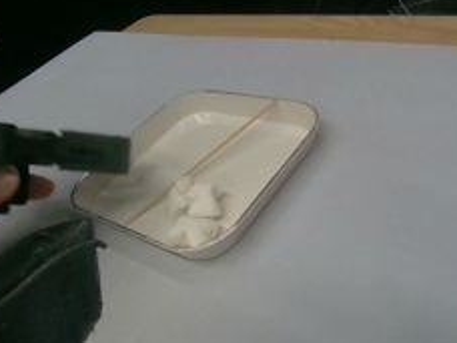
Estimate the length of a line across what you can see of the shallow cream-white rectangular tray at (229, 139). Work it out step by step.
Real span ~ 14.5 cm
Edges: (134, 234), (269, 99)
Apparent span = sqrt((269 - 134)**2 + (234 - 99)**2) = 191 px
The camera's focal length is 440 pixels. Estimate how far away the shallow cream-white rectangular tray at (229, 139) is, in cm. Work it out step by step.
Depth = focal length * real span / apparent span = 440 * 14.5 / 191 = 33.4 cm
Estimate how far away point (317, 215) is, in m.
0.265
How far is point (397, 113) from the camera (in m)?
0.315
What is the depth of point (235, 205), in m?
0.287
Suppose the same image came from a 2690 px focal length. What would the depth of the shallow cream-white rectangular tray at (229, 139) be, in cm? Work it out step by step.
Depth = focal length * real span / apparent span = 2690 * 14.5 / 191 = 204.2 cm
